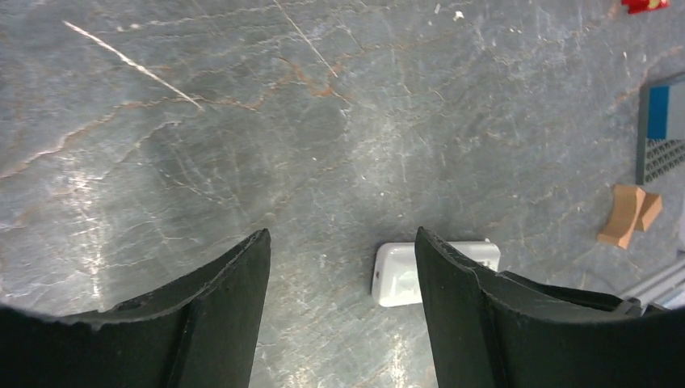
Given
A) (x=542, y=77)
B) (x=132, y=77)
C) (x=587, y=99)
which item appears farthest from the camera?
(x=587, y=99)

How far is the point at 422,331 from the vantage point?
0.32m

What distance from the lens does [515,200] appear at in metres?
0.35

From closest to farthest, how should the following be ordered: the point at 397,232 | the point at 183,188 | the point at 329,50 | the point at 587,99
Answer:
the point at 183,188, the point at 329,50, the point at 397,232, the point at 587,99

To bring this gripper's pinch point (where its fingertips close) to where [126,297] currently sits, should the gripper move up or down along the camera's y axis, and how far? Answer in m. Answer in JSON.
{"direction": "down", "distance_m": 0.039}

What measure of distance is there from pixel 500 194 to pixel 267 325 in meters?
0.24

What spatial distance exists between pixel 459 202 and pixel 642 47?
0.34 metres

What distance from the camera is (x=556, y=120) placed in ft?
1.18

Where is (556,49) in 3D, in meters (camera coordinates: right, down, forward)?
(0.207, -0.143, 0.341)

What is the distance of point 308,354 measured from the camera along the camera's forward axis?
0.26m

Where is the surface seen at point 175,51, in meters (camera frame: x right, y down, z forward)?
(-0.093, -0.078, 0.187)

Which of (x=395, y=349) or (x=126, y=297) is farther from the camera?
(x=395, y=349)

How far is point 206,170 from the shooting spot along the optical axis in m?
0.20

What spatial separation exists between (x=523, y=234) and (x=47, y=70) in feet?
1.30

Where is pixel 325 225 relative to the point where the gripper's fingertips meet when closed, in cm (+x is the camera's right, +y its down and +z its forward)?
(-1.4, 0.2, 10.0)

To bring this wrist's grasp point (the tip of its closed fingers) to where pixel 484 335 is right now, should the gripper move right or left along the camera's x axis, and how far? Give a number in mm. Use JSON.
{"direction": "right", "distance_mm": 33}

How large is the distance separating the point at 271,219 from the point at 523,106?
26.1cm

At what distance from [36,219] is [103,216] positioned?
1.08 inches

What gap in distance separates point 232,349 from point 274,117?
15.4 cm

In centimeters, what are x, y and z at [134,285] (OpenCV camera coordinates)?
(-12.2, 5.2, 19.7)

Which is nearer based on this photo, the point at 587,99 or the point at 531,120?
the point at 531,120

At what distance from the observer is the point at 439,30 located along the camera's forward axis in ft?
0.88

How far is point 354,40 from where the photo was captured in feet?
0.78

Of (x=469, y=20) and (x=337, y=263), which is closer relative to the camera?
(x=337, y=263)

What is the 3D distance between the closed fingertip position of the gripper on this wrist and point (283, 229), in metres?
0.10

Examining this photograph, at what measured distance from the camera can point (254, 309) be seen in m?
0.12

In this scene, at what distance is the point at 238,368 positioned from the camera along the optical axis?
10.3 cm
